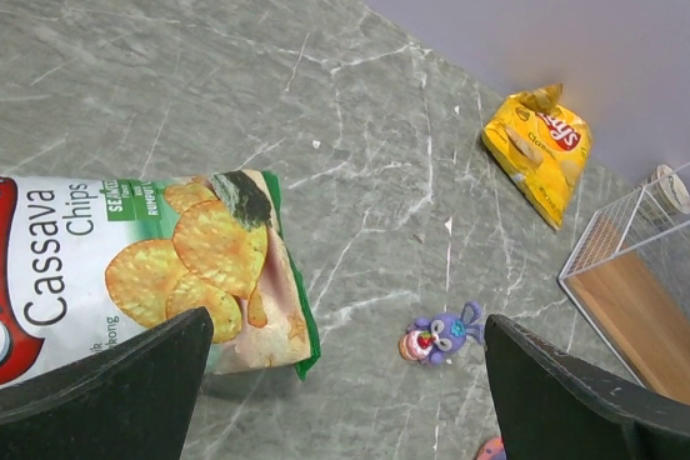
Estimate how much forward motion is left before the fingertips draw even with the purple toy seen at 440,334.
5.9 inches
